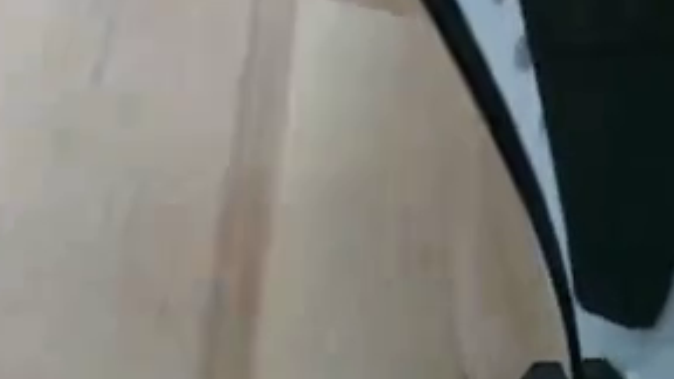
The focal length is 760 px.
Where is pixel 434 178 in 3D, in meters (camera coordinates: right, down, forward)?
(0.016, -0.002, 0.127)

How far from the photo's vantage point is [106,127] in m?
0.120

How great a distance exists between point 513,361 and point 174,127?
0.204ft

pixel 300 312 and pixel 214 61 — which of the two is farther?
pixel 214 61

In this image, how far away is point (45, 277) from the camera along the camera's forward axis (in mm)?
107

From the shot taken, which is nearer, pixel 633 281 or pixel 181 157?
pixel 633 281

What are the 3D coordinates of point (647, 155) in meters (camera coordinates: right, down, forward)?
(0.036, -0.004, 0.083)

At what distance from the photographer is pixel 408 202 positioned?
0.123m

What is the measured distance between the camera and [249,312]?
4.28 inches

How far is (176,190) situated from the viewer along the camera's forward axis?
11.7 centimetres

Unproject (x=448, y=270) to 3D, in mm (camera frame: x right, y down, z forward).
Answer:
(18, 13, 118)

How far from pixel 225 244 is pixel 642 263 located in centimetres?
5.8

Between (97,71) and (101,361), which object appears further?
(97,71)

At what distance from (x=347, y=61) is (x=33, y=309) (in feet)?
0.208

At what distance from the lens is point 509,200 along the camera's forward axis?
12.7 cm

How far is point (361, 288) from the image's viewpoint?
0.373 feet

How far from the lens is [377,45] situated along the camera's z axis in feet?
0.458

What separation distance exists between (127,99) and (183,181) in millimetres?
16

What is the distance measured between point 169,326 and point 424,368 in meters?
0.035

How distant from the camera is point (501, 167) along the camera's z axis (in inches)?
5.13
